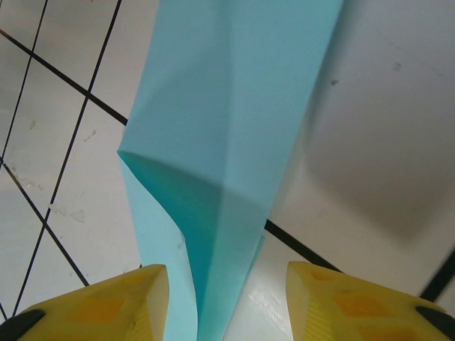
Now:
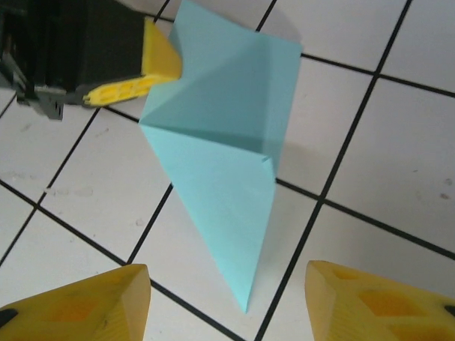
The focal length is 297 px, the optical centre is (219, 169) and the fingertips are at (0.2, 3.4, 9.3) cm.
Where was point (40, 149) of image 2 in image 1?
[43, 153]
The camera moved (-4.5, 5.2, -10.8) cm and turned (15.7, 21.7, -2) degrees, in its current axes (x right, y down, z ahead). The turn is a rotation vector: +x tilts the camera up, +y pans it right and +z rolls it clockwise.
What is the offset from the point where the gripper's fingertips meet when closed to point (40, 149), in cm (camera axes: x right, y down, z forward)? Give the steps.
Match in image 1: (43, 153)
Lens distortion: small
Corrected for the turn = (43, 153) rotated by (-15.7, -21.7, 2) degrees = (-175, 236)
Shift in x = -175 − 40 = -215 px
Pixels from centre = -175 − 219 = -394 px
Depth = (focal length × move right − pixels from centre × move ahead) ÷ shift = (297 × (-4.5) − (-394) × (-10.8)) ÷ (-215) = (-1336.5 − 4255.2) ÷ (-215) = -5591.7 ÷ (-215) = 26.0 cm
Right of the camera ≈ -15.9 cm
Down from the camera ≈ -1.8 cm
Offset = (right, down, depth) − fingertips = (-15.9, -1.8, 26.0) − (0.2, 3.4, 9.3) = (-16.1, -5.2, 16.7) cm
Between the fingers? no
